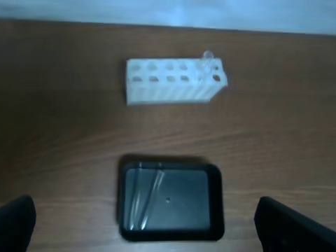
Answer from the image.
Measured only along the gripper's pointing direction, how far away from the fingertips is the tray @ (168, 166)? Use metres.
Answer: Approximately 0.300 metres
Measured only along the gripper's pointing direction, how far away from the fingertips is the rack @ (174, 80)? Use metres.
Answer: Approximately 0.336 metres
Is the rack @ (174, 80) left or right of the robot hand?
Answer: Right
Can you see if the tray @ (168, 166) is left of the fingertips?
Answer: No
